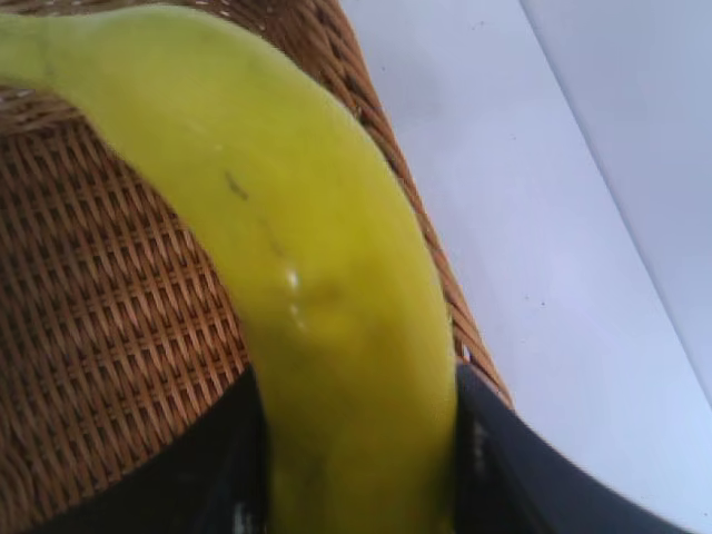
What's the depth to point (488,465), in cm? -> 8.6 cm.
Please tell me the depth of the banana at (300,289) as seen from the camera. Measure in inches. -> 3.3 in.
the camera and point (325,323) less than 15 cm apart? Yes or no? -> Yes.
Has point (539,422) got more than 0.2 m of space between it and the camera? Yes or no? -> Yes.
